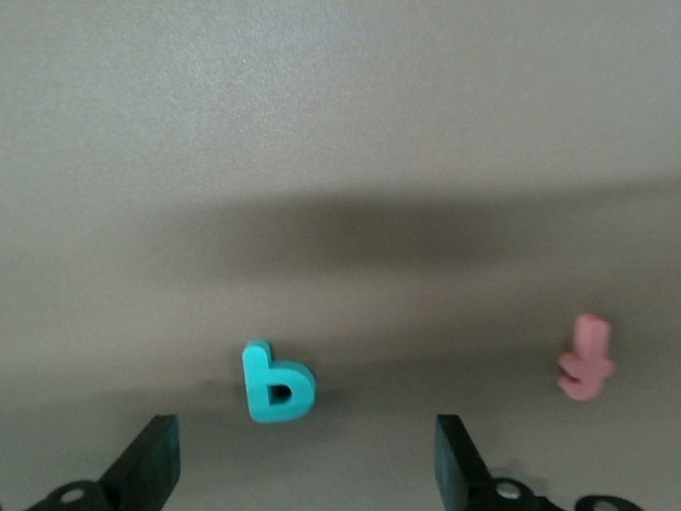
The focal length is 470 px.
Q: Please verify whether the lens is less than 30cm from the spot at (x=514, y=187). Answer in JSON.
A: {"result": true}
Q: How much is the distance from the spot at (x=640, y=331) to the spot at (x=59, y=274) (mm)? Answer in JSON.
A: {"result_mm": 225}
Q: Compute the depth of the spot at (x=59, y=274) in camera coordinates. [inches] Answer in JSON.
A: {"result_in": 6.7}
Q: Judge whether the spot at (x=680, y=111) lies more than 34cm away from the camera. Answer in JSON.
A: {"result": false}
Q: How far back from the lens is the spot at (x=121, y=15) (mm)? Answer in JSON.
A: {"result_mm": 152}
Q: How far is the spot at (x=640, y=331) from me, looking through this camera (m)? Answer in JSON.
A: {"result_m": 0.187}
